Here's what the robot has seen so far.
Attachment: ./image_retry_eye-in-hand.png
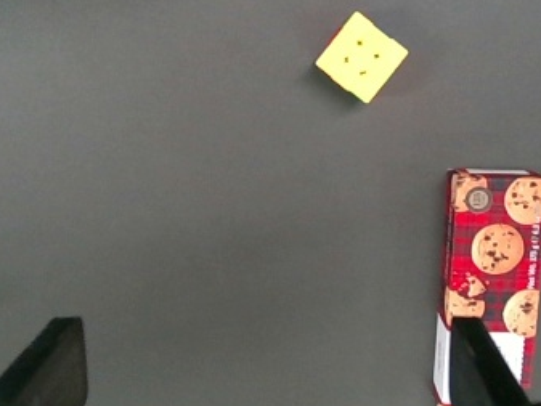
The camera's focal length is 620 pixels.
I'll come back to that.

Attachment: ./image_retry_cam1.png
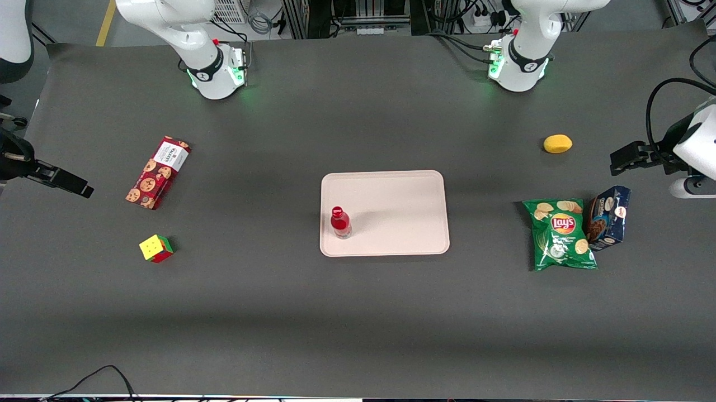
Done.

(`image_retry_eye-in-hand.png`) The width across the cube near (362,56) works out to 5.8 centimetres.
